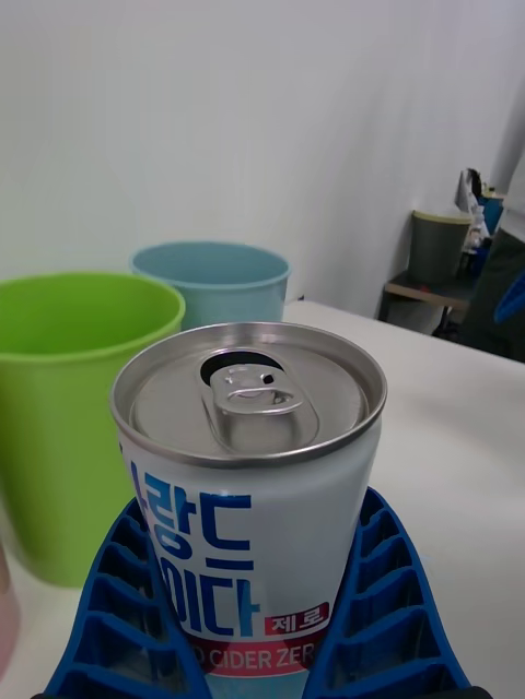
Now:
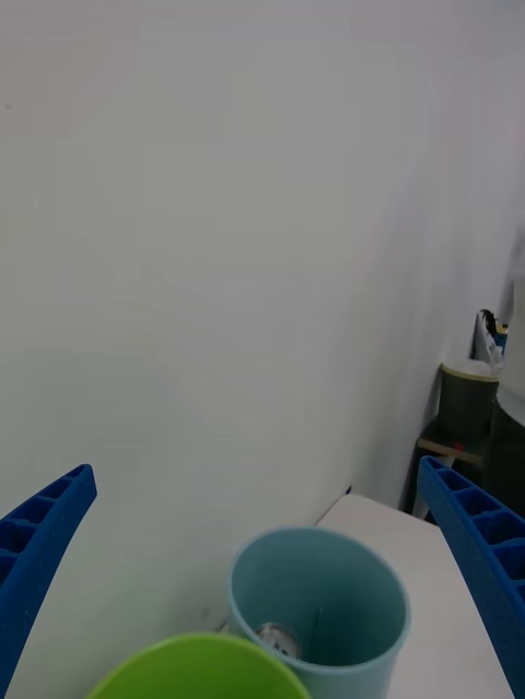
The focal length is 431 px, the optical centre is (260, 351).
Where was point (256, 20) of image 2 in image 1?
out of view
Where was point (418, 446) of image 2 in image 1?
[386, 290]
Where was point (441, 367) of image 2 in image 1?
[413, 213]
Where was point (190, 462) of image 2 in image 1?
[107, 178]
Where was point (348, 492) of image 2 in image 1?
[301, 299]
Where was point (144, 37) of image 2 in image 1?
out of view
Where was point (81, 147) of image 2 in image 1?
out of view
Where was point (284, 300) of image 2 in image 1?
[202, 35]
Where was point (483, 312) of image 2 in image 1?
[469, 172]
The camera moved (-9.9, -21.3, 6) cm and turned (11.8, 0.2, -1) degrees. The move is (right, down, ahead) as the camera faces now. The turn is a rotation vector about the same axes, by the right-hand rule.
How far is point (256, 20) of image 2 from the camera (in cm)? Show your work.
Same point in image 1: out of view, so can't triangulate
Estimated depth ≈ 38.6 cm
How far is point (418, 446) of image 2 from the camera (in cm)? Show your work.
Same point in image 1: (386, 290)
Lens distortion: small
Without the rotation = (386, 290) rotated by (-11.8, -0.2, 1) degrees = (384, 381)
Disparity in y = 381 - 446 = -65 px
Pixels from centre = 381 - 351 = 30 px
Depth = (focal length · move down - pixels from centre · move ahead) / disparity = (431 · (-21.3) - 30 · 6) / (-65) = (-9180.3 - 180) / (-65) = -9360.3 / (-65) = 144.0 cm
